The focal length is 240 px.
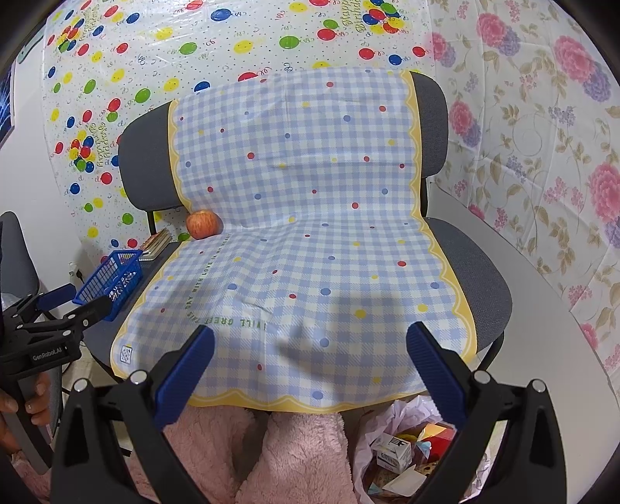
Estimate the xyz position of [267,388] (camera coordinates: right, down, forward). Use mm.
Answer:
(-57, 177, 296)

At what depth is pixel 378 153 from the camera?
469mm

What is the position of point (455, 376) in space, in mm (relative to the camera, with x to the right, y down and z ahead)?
(51, 40, 64)

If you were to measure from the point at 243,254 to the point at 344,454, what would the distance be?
395 millimetres

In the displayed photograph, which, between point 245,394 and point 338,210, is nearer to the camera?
point 245,394

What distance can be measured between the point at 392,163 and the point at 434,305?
0.328m

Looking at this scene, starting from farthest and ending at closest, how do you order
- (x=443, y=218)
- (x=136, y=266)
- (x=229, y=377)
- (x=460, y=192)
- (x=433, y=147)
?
(x=443, y=218), (x=460, y=192), (x=433, y=147), (x=136, y=266), (x=229, y=377)

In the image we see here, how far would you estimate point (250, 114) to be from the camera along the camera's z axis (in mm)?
429

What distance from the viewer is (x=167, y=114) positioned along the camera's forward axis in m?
0.430

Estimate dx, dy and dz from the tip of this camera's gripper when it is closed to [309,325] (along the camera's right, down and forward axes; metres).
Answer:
(-0.001, 0.045, 0.169)

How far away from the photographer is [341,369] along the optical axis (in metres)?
0.273

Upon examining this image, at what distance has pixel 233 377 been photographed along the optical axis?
29.6cm

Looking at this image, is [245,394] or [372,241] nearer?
[245,394]

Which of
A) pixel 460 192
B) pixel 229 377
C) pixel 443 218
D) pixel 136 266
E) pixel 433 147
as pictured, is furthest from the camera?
pixel 443 218

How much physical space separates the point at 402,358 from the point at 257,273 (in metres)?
0.264

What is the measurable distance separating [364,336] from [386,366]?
1.91 inches

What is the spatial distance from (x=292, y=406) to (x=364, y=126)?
1.762 ft

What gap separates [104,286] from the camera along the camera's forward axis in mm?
381

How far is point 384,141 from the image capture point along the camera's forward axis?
1.496ft

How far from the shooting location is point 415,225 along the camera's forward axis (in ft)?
1.581

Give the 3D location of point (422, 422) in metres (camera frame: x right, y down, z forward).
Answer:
(0.217, 0.307, 0.343)

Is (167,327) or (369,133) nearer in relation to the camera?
(167,327)

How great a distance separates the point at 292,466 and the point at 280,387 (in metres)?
0.130

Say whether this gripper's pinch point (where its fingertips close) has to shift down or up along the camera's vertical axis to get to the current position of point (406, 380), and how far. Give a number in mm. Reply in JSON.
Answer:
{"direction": "down", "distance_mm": 119}

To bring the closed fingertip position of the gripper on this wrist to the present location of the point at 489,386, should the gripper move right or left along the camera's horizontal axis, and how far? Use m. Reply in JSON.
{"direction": "right", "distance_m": 0.059}

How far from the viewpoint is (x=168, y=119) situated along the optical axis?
1.424ft

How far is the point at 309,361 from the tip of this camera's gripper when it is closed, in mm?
176
